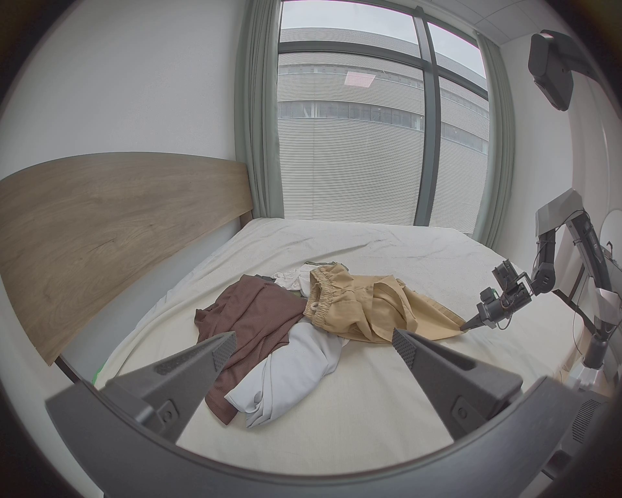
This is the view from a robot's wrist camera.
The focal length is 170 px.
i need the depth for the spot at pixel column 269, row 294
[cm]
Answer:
The camera is 45.6 cm from the spot at pixel column 269, row 294.
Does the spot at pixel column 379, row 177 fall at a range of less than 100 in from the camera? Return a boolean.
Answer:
true
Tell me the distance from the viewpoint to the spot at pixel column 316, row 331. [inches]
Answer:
Looks like 14.7 in.
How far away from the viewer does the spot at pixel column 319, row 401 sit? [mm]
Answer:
Around 241 mm.
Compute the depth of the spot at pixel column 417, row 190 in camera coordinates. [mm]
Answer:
Depth: 1418 mm.
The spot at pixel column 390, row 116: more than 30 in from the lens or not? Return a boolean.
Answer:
true
